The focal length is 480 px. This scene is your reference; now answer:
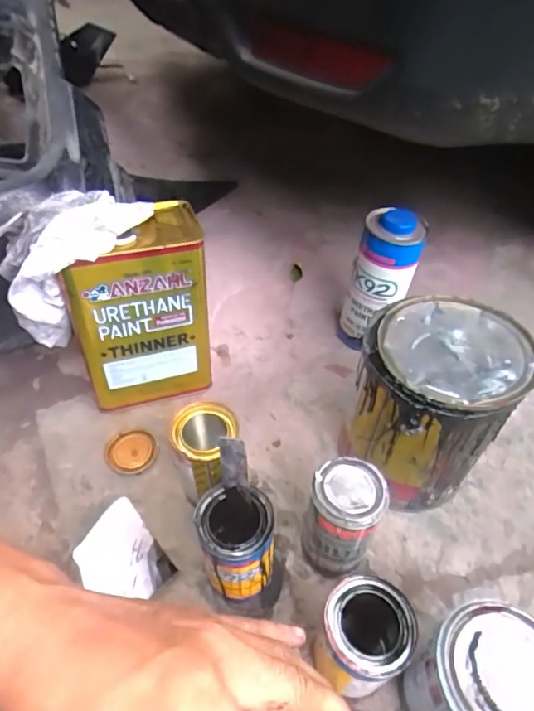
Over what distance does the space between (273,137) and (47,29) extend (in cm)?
63.3

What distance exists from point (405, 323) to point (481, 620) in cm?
27.5

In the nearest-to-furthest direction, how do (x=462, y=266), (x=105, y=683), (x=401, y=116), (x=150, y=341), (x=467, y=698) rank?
(x=105, y=683), (x=467, y=698), (x=401, y=116), (x=150, y=341), (x=462, y=266)

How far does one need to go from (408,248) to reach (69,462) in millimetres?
514

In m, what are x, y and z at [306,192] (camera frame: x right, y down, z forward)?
(0.090, -0.374, 1.108)

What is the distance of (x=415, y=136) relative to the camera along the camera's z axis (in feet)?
1.775

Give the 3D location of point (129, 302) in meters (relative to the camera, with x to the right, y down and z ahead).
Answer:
(-0.159, -0.061, 0.560)

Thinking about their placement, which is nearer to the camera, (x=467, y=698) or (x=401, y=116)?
(x=467, y=698)

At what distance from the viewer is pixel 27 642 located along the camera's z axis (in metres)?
0.207

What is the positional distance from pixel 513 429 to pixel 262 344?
0.383 metres

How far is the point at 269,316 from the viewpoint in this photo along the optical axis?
0.824 metres

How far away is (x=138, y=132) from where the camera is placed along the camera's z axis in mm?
1274

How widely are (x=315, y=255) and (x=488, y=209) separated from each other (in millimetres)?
395

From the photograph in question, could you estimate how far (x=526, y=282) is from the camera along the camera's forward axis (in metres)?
0.874

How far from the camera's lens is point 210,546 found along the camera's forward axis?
17.03 inches

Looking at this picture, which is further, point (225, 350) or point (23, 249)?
point (225, 350)

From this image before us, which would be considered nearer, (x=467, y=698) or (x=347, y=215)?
(x=467, y=698)

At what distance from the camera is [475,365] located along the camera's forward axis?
1.558 ft

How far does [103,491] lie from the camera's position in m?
0.600

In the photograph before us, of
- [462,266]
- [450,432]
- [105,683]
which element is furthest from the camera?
[462,266]

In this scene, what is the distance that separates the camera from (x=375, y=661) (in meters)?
0.377

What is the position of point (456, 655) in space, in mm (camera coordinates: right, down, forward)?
(147, 232, 373)

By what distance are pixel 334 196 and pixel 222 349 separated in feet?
1.749
